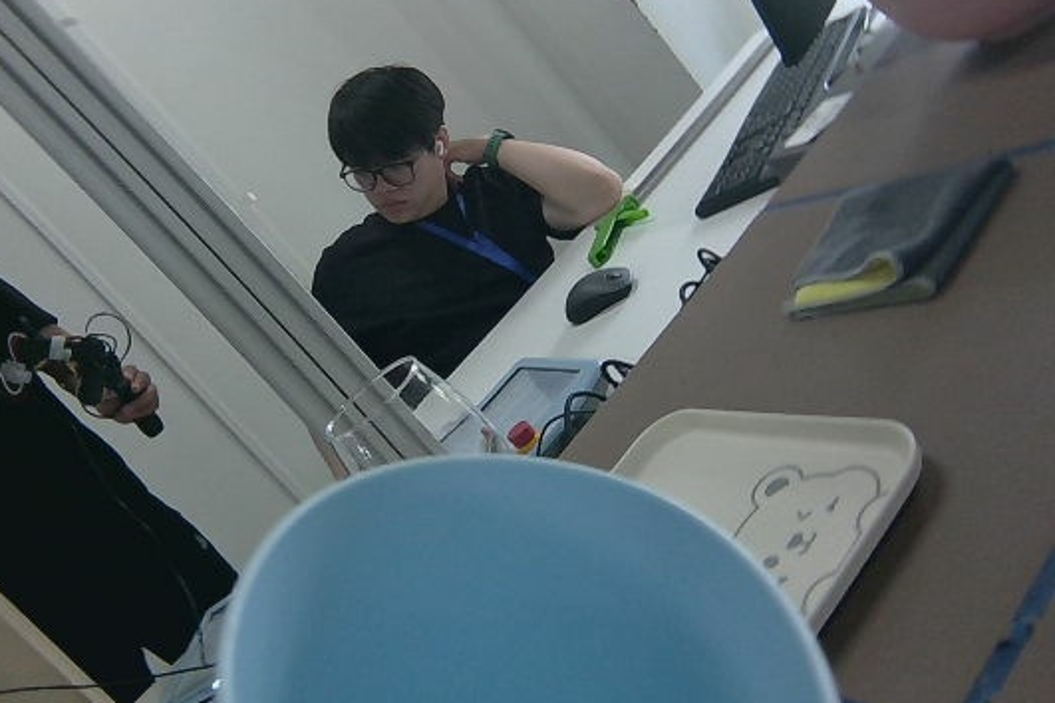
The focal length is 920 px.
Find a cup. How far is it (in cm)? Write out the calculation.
Pixel: (408, 394)
Opposite edges: (328, 422), (472, 401)
Size in the image = sqrt((472 - 328)^2 + (422 - 401)^2) = 146 px
Real size ≈ 7.6 cm
Distance = focal length * real size / size in the image = 920 * 7.6 / 146 = 47.9 cm
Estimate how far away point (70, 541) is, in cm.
138.5
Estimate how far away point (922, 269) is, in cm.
56.9
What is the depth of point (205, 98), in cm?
257.1
